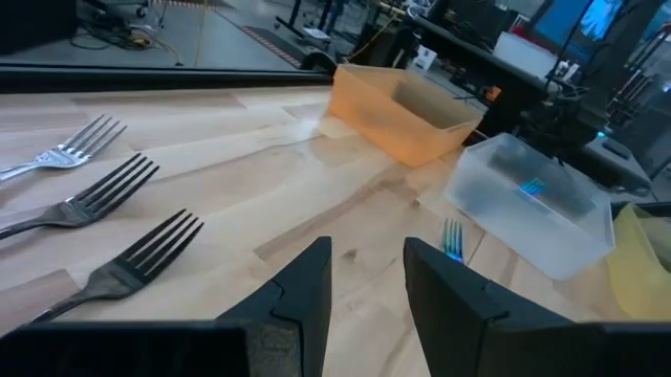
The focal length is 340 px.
### Is the blue fork @ [453, 231] on the gripper's right or left side? Tell me briefly.
Right, that's it.

### 400 mm forward along the gripper axis — would that still leave it short of the blue fork @ [453, 231]? Answer yes or no.
no

